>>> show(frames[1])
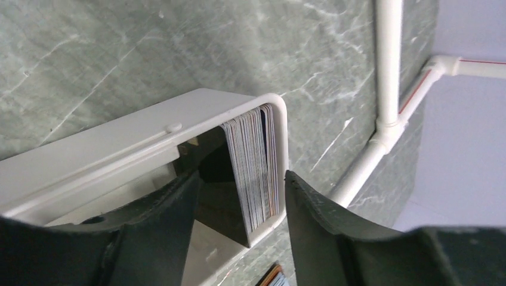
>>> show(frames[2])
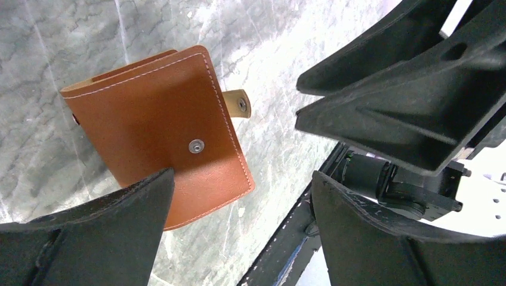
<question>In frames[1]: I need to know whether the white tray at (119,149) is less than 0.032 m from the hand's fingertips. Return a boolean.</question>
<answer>False</answer>
